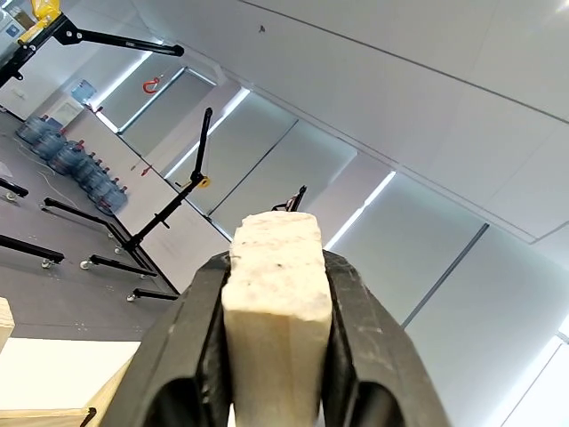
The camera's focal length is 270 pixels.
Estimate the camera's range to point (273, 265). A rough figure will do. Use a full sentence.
Point (273, 265) appears at a camera distance of 7 centimeters.
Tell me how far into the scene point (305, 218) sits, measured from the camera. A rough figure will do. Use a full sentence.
Along the camera's viewing axis, point (305, 218) is 10 centimeters out.
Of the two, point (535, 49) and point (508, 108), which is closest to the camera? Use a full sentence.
Looking at point (535, 49) and point (508, 108), what sits nearer the lens is point (535, 49).
